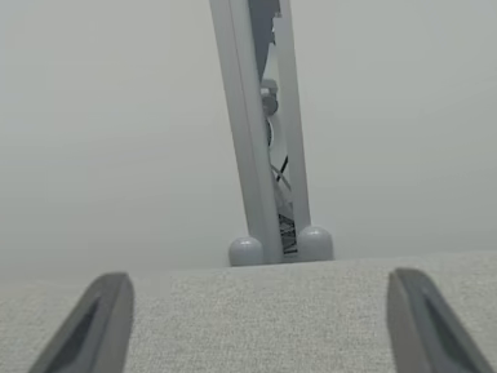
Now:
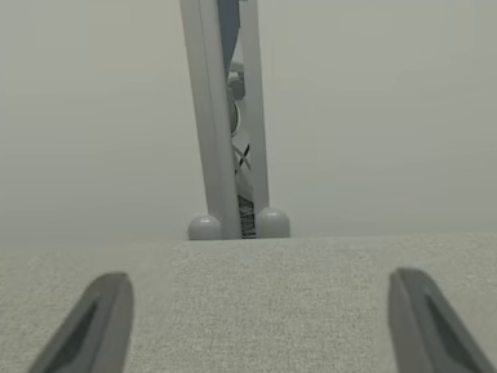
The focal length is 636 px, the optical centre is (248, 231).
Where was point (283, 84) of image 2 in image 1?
[320, 100]
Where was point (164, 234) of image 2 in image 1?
[205, 259]
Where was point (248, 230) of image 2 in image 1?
[289, 248]
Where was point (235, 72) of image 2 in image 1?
[267, 88]
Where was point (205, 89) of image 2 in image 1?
[241, 105]
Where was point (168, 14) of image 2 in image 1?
[201, 36]
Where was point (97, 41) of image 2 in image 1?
[131, 67]
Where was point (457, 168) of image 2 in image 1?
out of view
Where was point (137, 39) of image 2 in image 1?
[171, 62]
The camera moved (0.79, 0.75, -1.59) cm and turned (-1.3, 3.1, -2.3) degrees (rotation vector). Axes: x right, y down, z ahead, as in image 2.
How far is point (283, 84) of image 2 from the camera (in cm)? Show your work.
Match in image 1: (320, 100)
Lens distortion: small
Without the rotation = (320, 100) rotated by (1.3, -3.1, 2.3) degrees = (291, 88)
Parallax in x = 291 - 283 = 8 px, too small to triangulate
Estimated depth: about 65.5 cm
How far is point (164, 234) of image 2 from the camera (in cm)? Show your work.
Match in image 1: (205, 259)
Lens distortion: small
Without the rotation = (205, 259) rotated by (1.3, -3.1, 2.3) degrees = (170, 242)
Parallax in y = 242 - 234 = 8 px, too small to triangulate
Estimated depth: about 73.1 cm
